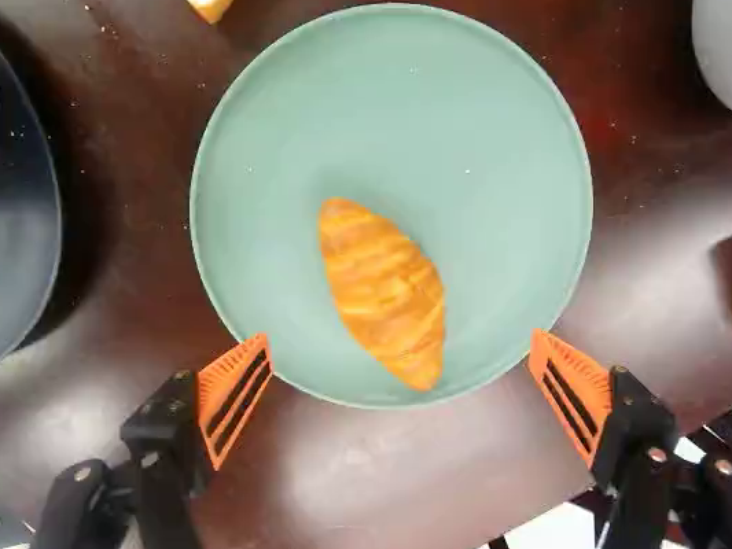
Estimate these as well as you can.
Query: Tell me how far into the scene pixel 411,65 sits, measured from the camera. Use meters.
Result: ~0.189 m
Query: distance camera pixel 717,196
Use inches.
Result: ~8.8 in
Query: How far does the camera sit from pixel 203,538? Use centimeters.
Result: ~29.4 cm
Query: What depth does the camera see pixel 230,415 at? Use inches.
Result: ~5.7 in
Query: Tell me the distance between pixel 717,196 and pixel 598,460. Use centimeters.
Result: ~25.6 cm
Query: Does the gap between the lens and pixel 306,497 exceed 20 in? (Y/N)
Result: N
